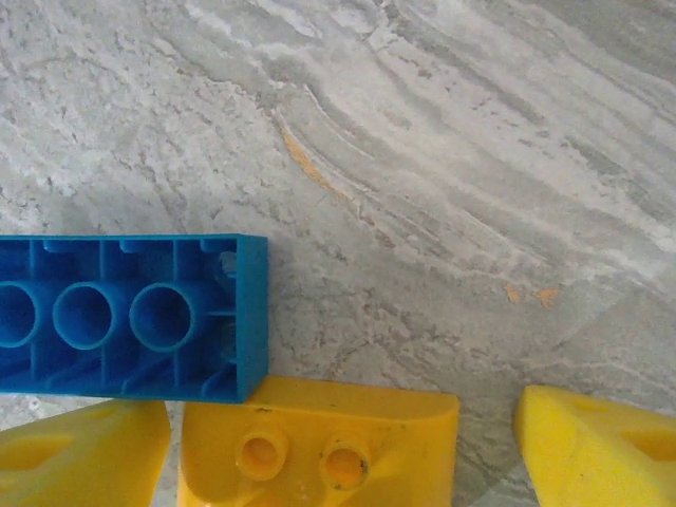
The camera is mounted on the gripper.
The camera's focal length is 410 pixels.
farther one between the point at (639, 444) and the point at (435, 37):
point at (435, 37)
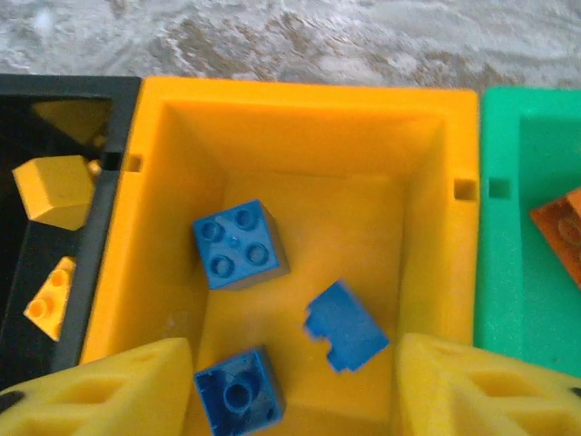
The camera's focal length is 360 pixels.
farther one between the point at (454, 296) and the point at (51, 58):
point at (51, 58)
